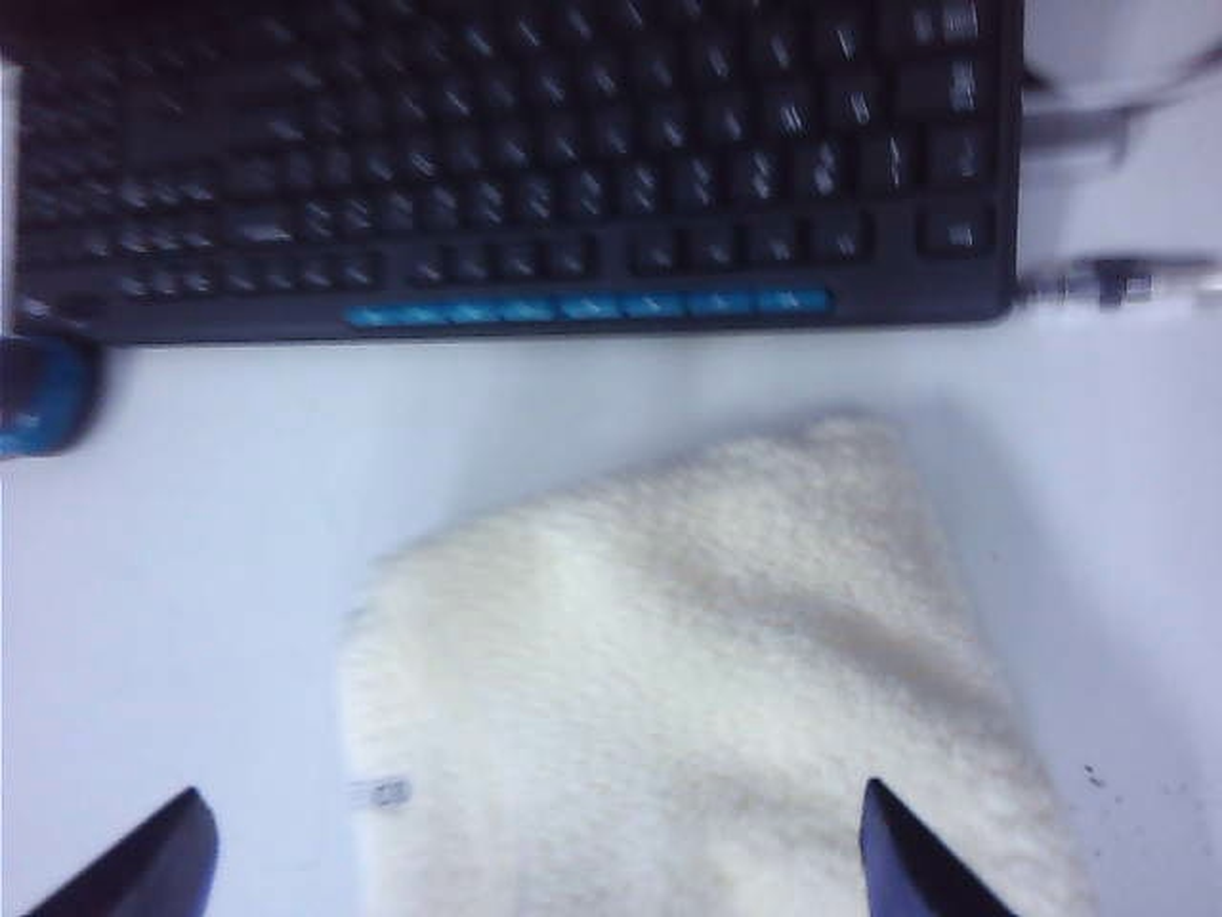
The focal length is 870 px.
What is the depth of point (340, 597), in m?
0.318
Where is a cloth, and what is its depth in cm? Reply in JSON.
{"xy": [634, 688], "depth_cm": 21.3}
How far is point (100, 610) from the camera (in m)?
0.360
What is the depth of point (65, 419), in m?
0.382
